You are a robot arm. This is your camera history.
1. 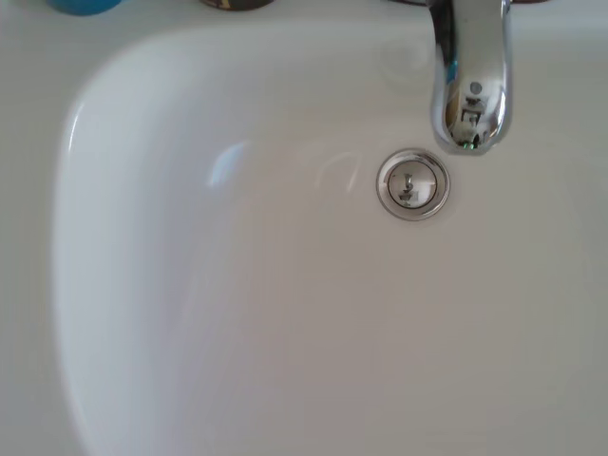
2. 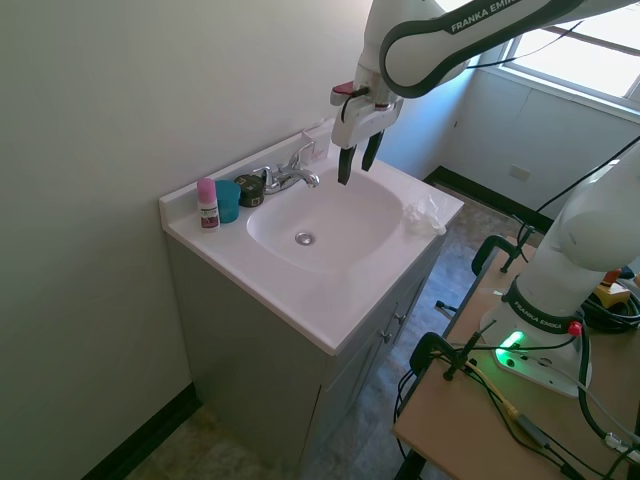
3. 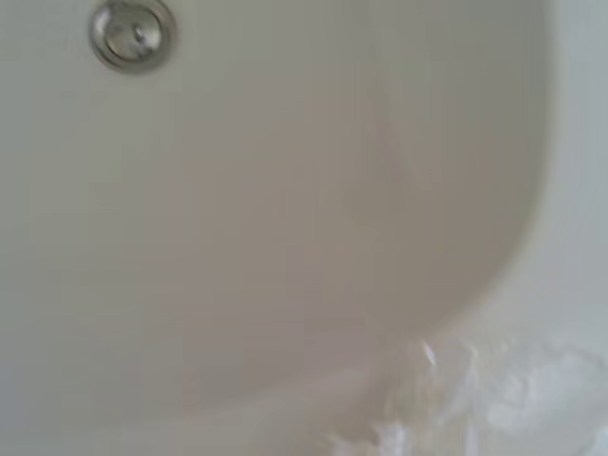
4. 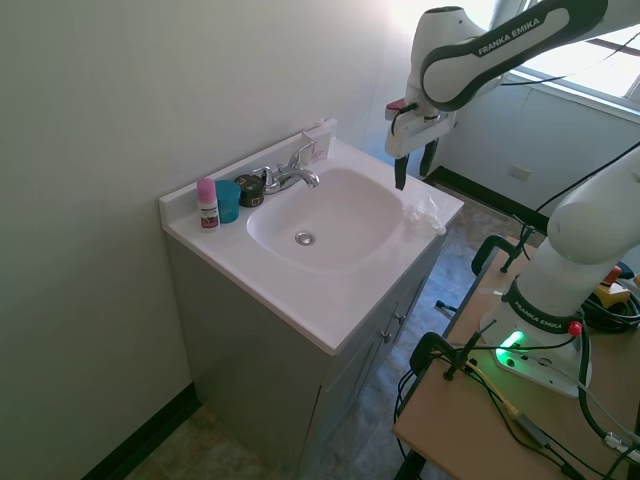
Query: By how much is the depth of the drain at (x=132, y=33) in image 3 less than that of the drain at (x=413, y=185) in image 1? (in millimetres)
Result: 72
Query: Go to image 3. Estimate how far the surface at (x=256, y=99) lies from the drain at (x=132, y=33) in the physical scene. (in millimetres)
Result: 89
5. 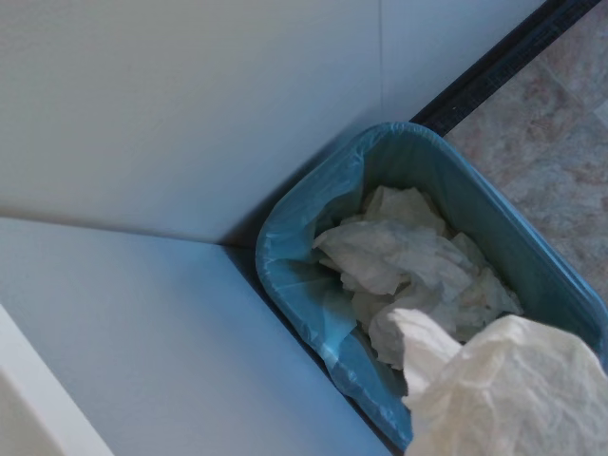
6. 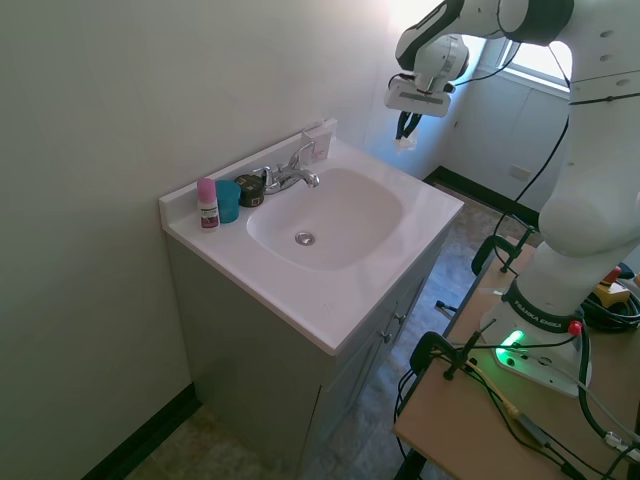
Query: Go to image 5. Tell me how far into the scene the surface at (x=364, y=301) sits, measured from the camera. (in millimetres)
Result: 866
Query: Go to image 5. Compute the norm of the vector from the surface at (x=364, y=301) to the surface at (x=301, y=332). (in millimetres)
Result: 181
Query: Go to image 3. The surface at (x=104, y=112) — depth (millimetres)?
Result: 369
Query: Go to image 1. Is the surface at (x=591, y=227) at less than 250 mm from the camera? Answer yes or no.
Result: No
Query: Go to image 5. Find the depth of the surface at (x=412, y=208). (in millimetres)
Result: 849
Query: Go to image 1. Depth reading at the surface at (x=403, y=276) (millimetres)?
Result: 437
